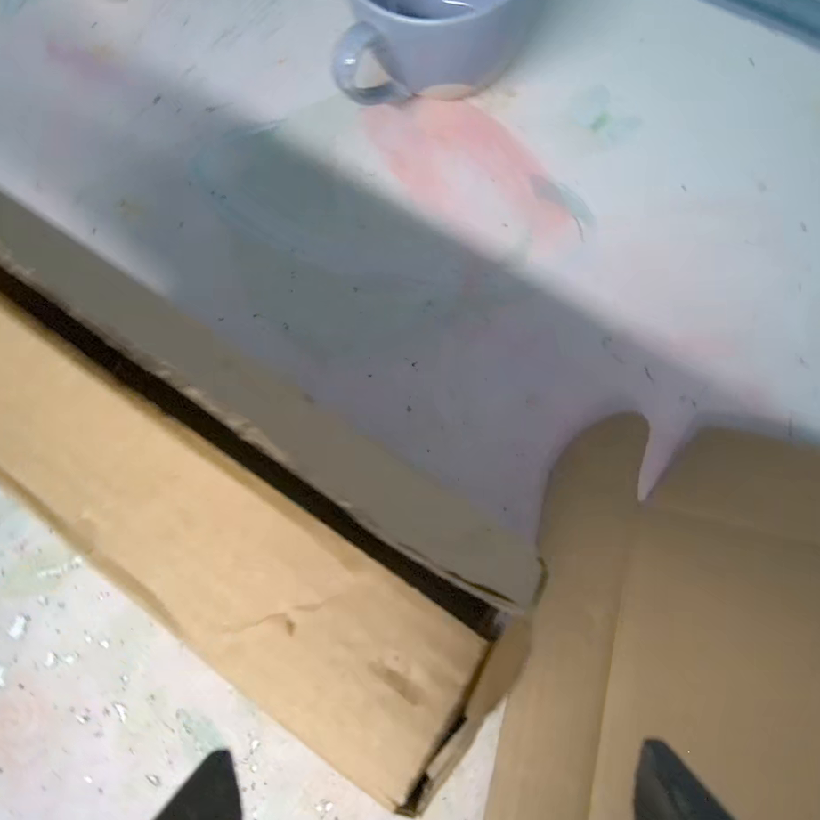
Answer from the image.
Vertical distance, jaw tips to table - 22.9 cm
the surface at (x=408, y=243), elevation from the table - 0.0 cm
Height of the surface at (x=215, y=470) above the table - 17.0 cm
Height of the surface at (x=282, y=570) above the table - 16.8 cm
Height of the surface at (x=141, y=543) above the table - 16.3 cm
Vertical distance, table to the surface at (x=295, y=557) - 16.9 cm
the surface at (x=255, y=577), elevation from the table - 16.7 cm
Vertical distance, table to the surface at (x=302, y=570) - 16.9 cm
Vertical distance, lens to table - 33.3 cm
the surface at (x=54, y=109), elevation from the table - 0.0 cm
